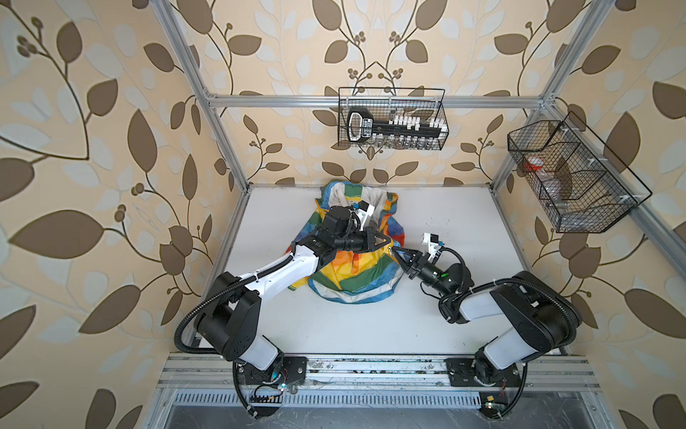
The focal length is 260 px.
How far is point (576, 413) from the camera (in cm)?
69.5
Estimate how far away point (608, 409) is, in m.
0.701
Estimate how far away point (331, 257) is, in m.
0.648
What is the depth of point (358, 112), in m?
0.810
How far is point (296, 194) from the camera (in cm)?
119.8
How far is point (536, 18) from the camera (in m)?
0.757
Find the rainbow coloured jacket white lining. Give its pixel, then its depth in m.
(373, 276), 0.924 m
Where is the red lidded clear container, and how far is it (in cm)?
(535, 163), 81.9 cm
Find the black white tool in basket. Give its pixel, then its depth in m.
(361, 125), 0.844 m
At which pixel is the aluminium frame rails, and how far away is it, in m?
(557, 391), 0.761 m
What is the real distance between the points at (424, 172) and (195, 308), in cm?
102.7
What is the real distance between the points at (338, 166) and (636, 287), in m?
1.008
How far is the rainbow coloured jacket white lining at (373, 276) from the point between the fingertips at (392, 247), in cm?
18.3
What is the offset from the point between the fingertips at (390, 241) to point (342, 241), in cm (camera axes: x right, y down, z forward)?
-14.0, -0.9, -9.0
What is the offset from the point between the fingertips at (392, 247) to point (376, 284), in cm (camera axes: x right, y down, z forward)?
-4.1, 14.1, 11.2
